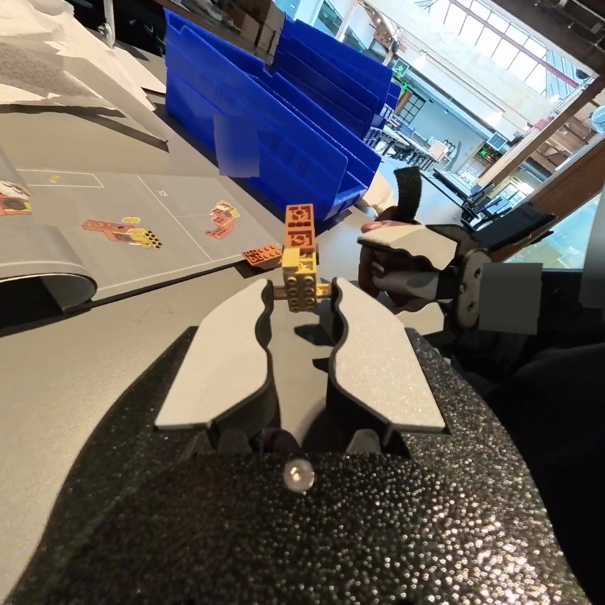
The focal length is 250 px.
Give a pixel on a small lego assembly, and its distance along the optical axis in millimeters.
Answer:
(299, 255), 129 millimeters

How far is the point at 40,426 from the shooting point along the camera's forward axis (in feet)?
0.358

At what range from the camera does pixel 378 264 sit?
27.4 cm

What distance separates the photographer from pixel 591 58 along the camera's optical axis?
148.01 inches

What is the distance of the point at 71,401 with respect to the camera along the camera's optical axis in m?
0.119

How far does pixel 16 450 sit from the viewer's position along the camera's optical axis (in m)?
0.102

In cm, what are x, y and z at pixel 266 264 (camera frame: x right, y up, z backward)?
(-3.4, 3.6, -24.2)

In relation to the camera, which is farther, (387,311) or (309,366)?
(309,366)

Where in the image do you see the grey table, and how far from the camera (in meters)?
(98, 376), 0.131 meters

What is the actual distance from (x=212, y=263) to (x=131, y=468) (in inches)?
7.13

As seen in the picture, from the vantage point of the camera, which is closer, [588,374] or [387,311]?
[387,311]

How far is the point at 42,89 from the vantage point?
0.231 meters

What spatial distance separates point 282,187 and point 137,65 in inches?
13.35

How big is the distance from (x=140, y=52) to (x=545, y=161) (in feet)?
21.950

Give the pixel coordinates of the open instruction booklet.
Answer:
[131,229]

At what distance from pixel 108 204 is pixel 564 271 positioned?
1.130ft

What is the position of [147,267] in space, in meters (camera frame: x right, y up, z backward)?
(-0.110, 0.025, -0.181)

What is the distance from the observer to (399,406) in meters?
0.066

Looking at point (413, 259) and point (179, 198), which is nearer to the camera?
point (413, 259)

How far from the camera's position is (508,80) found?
15.265ft
